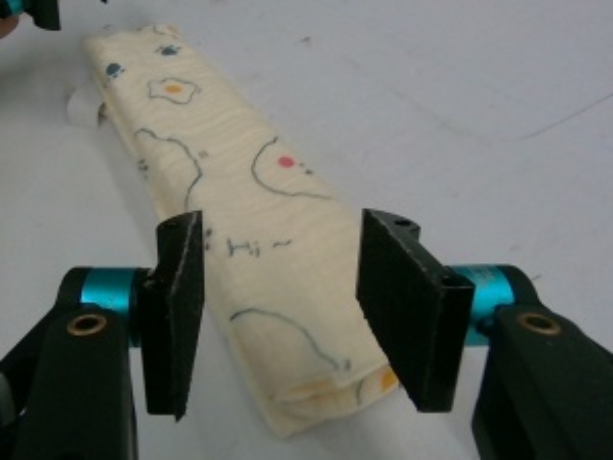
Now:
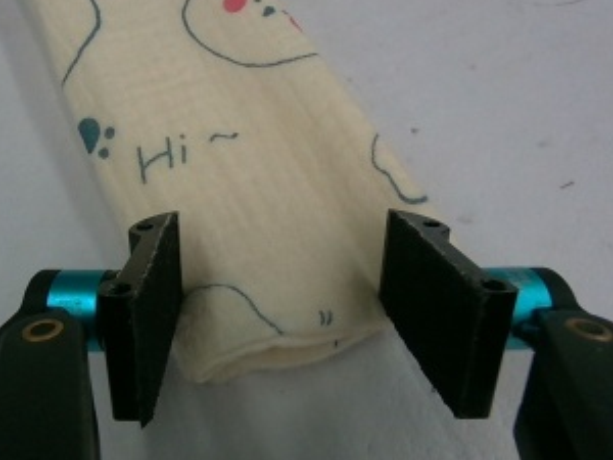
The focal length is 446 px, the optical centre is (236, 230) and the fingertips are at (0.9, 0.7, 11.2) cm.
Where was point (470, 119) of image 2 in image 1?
[456, 235]
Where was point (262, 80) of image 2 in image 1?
[305, 207]
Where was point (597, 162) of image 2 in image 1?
[559, 258]
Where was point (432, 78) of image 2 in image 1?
[424, 207]
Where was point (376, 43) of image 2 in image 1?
[382, 186]
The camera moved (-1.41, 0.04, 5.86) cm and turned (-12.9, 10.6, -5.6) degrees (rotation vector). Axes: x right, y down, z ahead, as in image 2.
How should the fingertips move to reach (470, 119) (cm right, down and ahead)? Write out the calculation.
Same point in image 1: (456, 235)
Lens distortion: small
Without the rotation = (456, 235) rotated by (12.9, -10.6, 5.6) degrees = (367, 153)
Parallax in x = 367 - 470 = -103 px
Pixels from centre = 367 - 236 = 131 px
Depth = (focal length × move right - pixels from centre × move ahead) / parallax = (446 × (-1.41) - 131 × 5.86) / (-103) = (-628.86 - 767.66) / (-103) = -1396.52 / (-103) = 13.6 cm
Right of the camera = (x - centre x) × depth / focal length = (470 - 236) × 13.6 / 446 = 7.1 cm
Down from the camera = (y - centre y) × depth / focal length = (119 - 230) × 13.6 / 446 = -3.4 cm
From the fingertips = (right, down, depth) - fingertips = (7.1, -3.4, 13.6) - (0.9, 0.7, 11.2) = (6.2, -4.1, 2.4) cm
Between the fingers? no
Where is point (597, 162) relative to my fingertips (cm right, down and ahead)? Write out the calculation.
Same point in image 1: (559, 258)
Lens distortion: small
Without the rotation = (559, 258) rotated by (12.9, -10.6, 5.6) degrees = (449, 184)
Parallax in x = 449 - 597 = -148 px
Pixels from centre = 449 - 236 = 213 px
Depth = (focal length × move right - pixels from centre × move ahead) / parallax = (446 × (-1.41) - 213 × 5.86) / (-148) = (-628.86 - 1248.18) / (-148) = -1877.04 / (-148) = 12.7 cm
Right of the camera = (x - centre x) × depth / focal length = (597 - 236) × 12.7 / 446 = 10.3 cm
Down from the camera = (y - centre y) × depth / focal length = (162 - 230) × 12.7 / 446 = -1.9 cm
From the fingertips = (right, down, depth) - fingertips = (10.3, -1.9, 12.7) - (0.9, 0.7, 11.2) = (9.4, -2.6, 1.5) cm
Between the fingers? no
